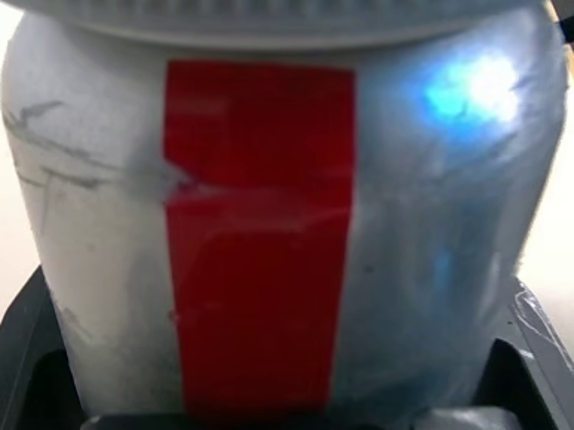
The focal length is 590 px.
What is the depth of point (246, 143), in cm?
5.4
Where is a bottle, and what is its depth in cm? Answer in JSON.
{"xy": [285, 76], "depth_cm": 5.3}
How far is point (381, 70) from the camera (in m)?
0.053
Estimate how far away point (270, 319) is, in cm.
6.2
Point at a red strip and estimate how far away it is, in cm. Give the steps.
Position in the image: (261, 135)
Opposite edges: (169, 239), (346, 239)
Size in pixels = 346 - 169 = 177 px
Physical size ≈ 1.7 cm
Depth = focal length · physical size / size in pixels = 590 · 1.7 / 177 = 5.7 cm
